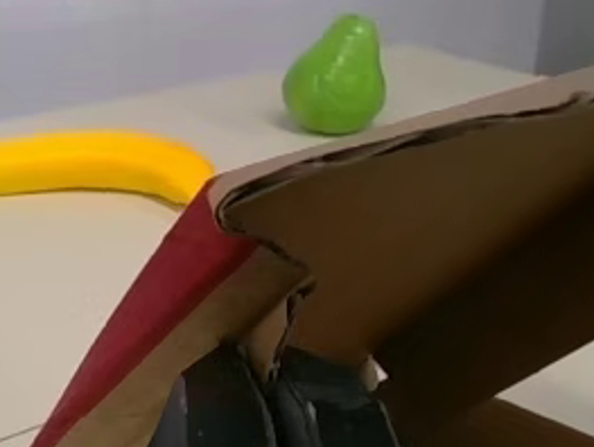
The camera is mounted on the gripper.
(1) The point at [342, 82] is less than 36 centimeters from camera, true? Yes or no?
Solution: no
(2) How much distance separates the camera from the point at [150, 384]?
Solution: 9.8 centimeters
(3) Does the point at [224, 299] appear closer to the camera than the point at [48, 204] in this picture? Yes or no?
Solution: yes
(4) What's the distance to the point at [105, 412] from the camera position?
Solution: 10.5 centimeters
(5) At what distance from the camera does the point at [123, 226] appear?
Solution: 52.1 centimeters
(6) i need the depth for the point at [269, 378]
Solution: 8.3 centimeters
